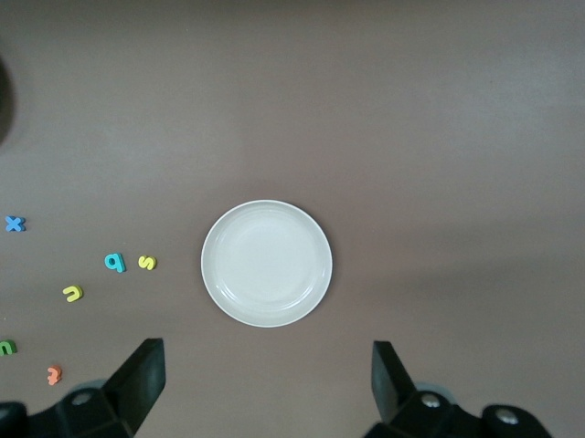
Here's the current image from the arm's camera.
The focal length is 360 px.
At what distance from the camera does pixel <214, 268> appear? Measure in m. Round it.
About 0.55 m from the camera.
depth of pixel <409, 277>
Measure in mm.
It's roughly 556 mm from the lens.
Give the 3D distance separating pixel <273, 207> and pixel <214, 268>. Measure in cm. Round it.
roughly 13 cm
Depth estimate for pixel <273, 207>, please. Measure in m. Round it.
It's 0.53 m away.
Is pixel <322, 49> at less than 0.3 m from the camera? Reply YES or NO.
NO.
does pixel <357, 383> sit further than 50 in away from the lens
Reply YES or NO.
NO.
